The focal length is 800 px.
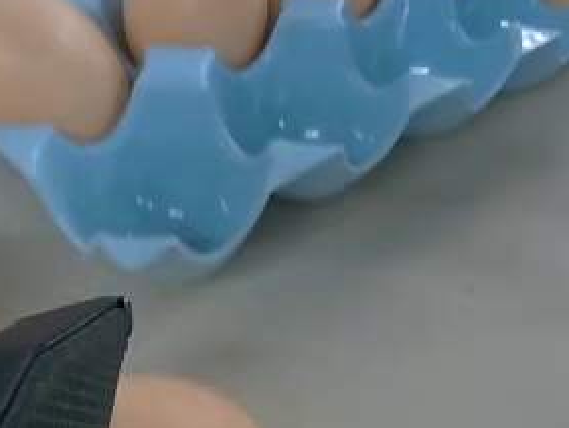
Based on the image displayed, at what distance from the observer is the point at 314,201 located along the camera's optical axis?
212 mm

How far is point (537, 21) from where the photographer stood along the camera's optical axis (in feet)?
0.811

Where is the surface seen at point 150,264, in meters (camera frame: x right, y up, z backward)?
(-0.027, -0.010, -0.164)

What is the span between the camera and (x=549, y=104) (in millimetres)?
253

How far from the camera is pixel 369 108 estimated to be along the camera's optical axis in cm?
20.3

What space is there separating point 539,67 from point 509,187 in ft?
0.148

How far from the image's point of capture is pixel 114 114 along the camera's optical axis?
19.4 cm

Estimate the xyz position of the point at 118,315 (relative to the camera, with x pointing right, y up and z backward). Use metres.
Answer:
(-0.021, -0.013, -0.101)

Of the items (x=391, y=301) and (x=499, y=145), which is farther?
(x=499, y=145)

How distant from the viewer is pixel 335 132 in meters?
0.206

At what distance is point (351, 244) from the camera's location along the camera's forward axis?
0.199m

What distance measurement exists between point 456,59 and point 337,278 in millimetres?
77

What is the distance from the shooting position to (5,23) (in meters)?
0.185

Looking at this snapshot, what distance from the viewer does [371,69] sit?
0.738 ft

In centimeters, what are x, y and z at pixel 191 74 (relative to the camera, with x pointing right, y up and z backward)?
(-2.1, 3.2, -18.9)

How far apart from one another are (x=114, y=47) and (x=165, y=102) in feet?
0.116

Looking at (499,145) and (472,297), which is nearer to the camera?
(472,297)

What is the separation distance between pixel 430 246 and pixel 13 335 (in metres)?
0.134

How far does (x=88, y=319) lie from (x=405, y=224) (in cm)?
12.8

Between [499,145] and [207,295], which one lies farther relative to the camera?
[499,145]

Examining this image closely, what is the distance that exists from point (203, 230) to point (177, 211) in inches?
0.40
